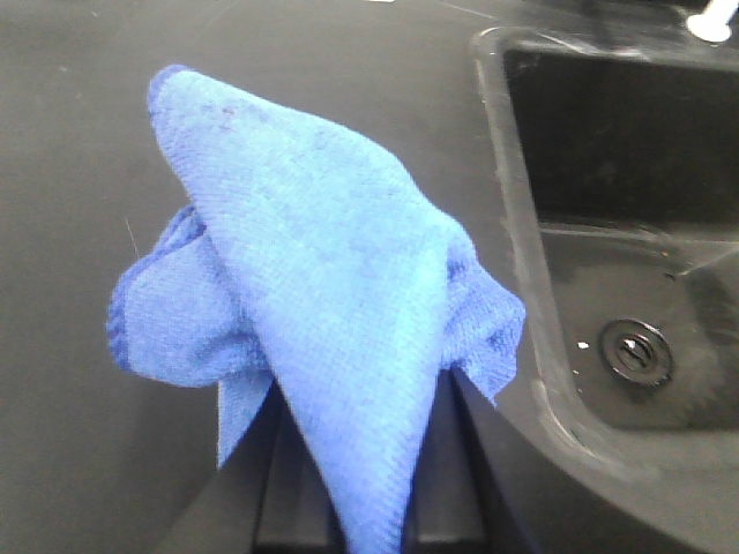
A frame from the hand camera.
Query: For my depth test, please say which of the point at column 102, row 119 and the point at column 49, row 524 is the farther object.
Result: The point at column 102, row 119, it's more distant.
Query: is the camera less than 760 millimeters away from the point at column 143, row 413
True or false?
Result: true
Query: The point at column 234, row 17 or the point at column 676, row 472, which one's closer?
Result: The point at column 676, row 472 is nearer.
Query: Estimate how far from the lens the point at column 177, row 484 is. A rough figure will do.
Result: Roughly 307 millimeters from the viewpoint.
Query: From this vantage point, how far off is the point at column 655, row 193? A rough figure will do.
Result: It's roughly 772 millimeters from the lens.
